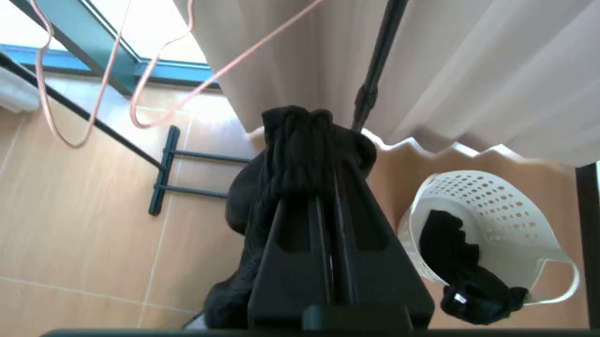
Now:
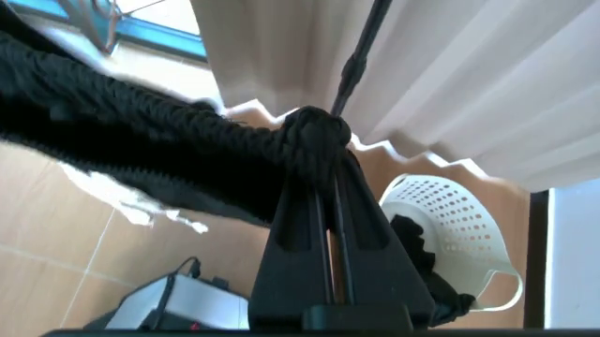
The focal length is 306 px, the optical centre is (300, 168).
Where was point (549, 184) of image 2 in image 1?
[594, 158]
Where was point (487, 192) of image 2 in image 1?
[527, 174]
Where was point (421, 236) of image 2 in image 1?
[461, 228]
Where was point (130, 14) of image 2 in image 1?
[147, 58]
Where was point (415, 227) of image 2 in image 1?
[454, 220]
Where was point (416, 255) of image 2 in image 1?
[459, 247]
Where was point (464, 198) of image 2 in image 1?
[501, 188]
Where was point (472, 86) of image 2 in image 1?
[492, 77]
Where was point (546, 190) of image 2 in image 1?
[592, 163]
